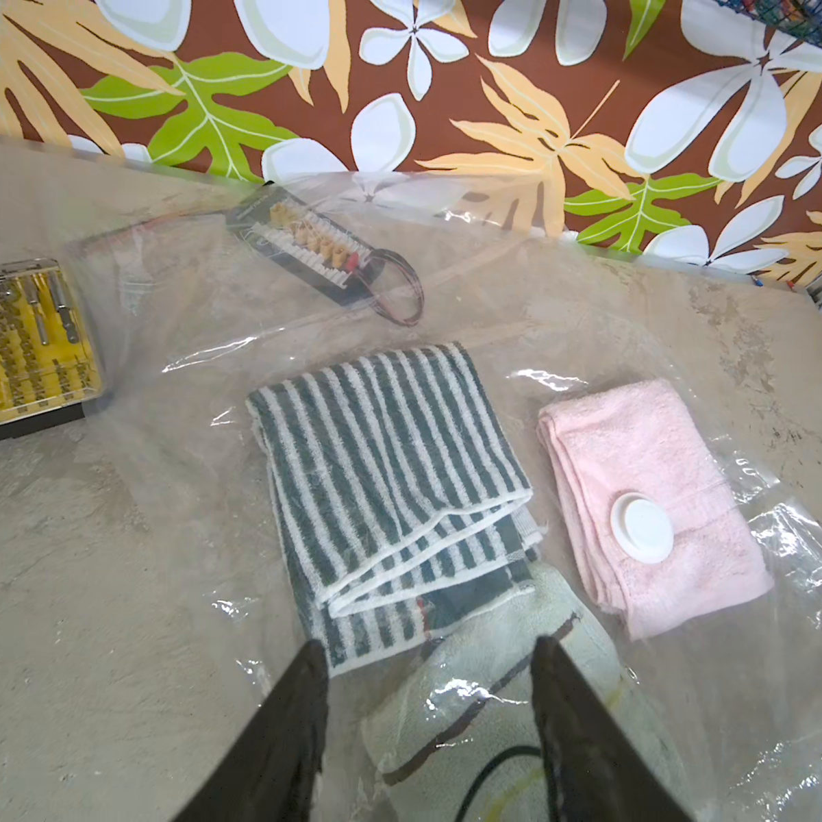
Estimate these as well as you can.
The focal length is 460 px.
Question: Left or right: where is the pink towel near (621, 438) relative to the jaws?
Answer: right

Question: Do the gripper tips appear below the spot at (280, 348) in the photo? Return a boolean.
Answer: true

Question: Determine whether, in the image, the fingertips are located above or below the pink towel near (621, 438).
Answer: below

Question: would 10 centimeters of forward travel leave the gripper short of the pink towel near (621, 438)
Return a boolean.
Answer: true

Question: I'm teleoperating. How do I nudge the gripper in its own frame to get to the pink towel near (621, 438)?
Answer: right: 16.7 centimeters, then down: 12.6 centimeters, then forward: 29.6 centimeters

